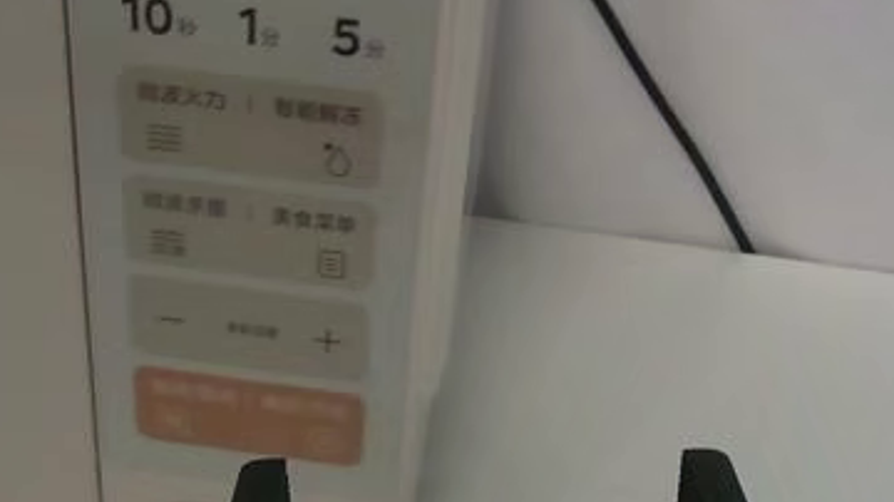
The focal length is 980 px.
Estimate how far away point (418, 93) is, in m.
0.20
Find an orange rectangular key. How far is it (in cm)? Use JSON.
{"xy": [247, 418], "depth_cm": 24.5}
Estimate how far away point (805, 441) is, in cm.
39.6
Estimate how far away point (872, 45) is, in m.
0.47
